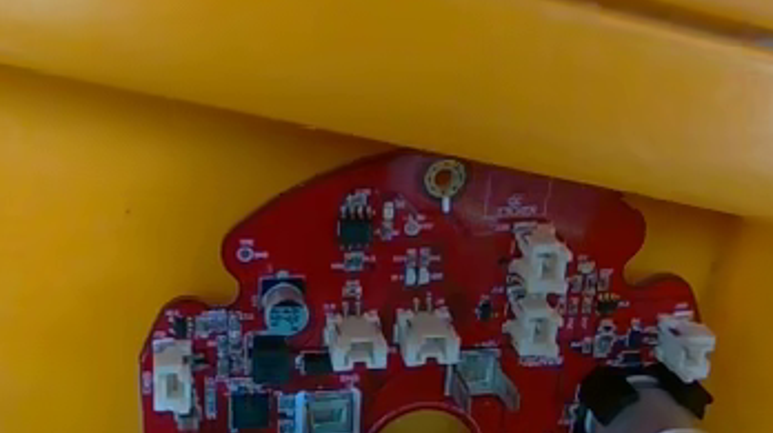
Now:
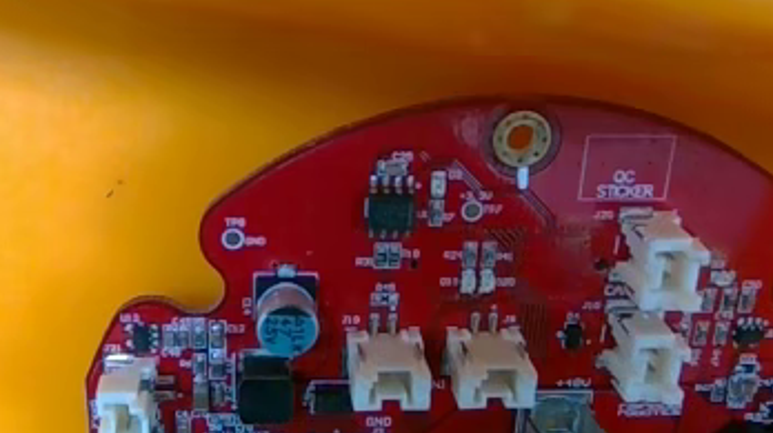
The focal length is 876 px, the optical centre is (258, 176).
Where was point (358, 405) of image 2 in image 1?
[336, 367]
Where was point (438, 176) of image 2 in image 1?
[388, 205]
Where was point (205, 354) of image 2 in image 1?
[225, 335]
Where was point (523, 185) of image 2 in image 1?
[446, 209]
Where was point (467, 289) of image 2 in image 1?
[410, 282]
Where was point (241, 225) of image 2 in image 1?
[250, 244]
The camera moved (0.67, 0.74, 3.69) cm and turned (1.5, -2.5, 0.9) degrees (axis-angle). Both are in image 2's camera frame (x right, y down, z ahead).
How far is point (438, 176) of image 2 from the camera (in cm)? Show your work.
In image 1: (388, 205)
Lens distortion: small
Without the rotation = (388, 205) rotated by (-1.5, 2.5, -0.9) degrees = (428, 226)
Shift in y = 226 − 176 = 50 px
Pixels from centre = 226 − 176 = 50 px
Depth = (focal length × move down − pixels from centre × move ahead) ÷ shift = (876 × 0.74 − 50 × 3.69) ÷ 50 = (648.24 − 184.5) ÷ 50 = 463.74 ÷ 50 = 9.3 cm
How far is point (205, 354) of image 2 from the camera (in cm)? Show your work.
In image 1: (225, 335)
Lens distortion: small
Without the rotation = (225, 335) rotated by (-1.5, 2.5, -0.9) degrees = (266, 359)
Shift in x = 266 − 205 = 61 px
Pixels from centre = 266 − 258 = 8 px
Depth = (focal length × move right − pixels from centre × move ahead) ÷ shift = (876 × 0.67 − 8 × 3.69) ÷ 61 = (586.92 − 29.52) ÷ 61 = 557.4 ÷ 61 = 9.1 cm
